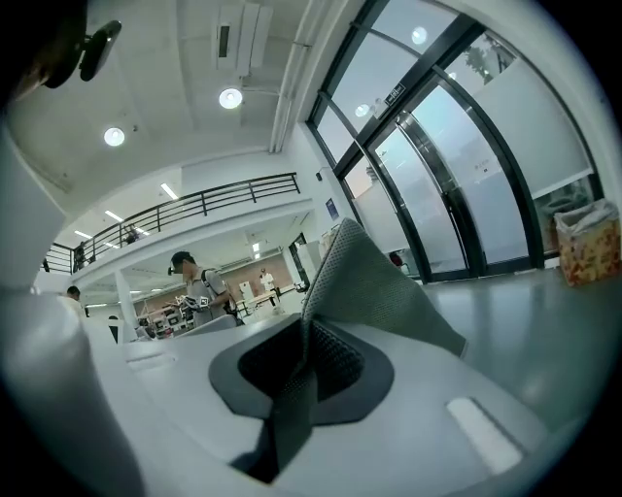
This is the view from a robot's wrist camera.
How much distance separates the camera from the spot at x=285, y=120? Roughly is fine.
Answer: 121 inches
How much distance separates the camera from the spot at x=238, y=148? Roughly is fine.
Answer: 140 inches
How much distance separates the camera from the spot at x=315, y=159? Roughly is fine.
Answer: 117 inches
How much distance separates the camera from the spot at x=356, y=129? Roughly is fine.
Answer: 84 inches
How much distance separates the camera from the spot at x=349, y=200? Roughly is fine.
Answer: 114 inches
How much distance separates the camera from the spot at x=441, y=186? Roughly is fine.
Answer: 53 inches
